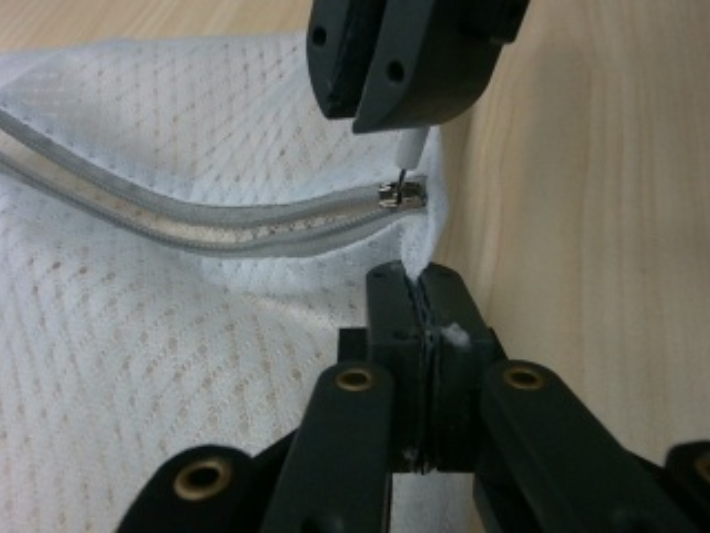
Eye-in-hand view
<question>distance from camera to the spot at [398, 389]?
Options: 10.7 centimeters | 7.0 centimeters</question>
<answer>7.0 centimeters</answer>
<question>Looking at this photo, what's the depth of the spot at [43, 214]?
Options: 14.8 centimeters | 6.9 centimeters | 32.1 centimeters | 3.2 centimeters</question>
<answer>14.8 centimeters</answer>
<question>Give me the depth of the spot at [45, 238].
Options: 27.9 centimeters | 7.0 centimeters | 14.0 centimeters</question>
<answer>14.0 centimeters</answer>
